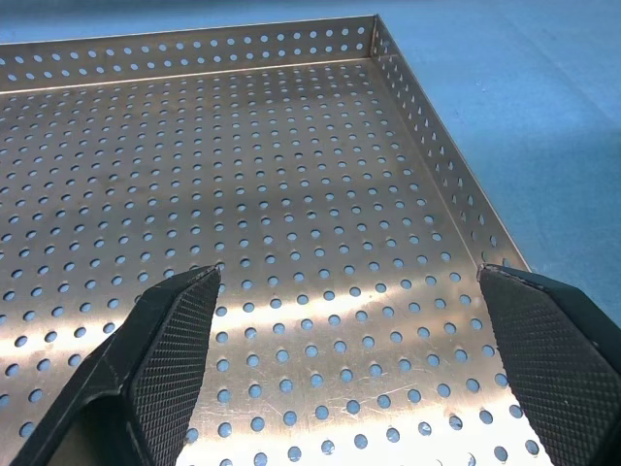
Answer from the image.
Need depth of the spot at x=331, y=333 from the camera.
210 millimeters.
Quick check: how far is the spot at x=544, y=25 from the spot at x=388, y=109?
252 millimeters.
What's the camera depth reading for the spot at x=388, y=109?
329 millimeters.
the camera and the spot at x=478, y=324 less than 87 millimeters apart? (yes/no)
No.
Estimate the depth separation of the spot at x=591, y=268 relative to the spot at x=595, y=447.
173 millimeters.
